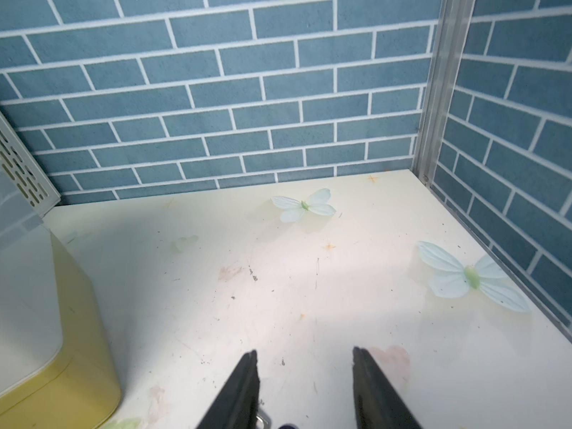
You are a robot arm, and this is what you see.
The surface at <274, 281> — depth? approx. 28.3 centimeters
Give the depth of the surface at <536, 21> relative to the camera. approx. 26.2 centimeters
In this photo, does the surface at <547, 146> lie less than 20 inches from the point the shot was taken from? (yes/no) yes
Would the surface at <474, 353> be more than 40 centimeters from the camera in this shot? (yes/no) no
